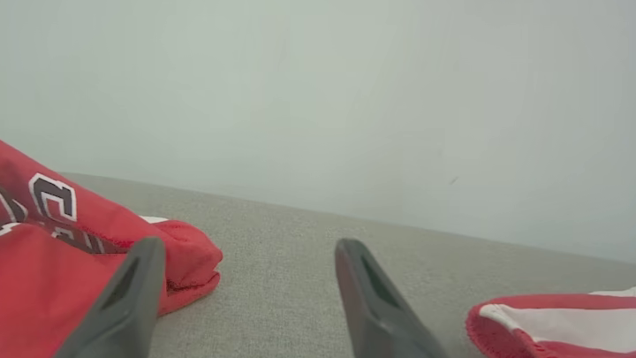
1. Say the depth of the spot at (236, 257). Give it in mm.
Around 318 mm.
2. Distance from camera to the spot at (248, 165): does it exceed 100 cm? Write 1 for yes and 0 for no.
0
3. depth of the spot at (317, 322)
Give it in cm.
It's 27.0 cm away.
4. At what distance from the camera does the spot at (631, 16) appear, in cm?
58.8 cm or so.
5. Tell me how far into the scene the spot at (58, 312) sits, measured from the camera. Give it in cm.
16.1 cm from the camera.
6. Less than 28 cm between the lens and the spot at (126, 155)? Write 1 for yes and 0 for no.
0
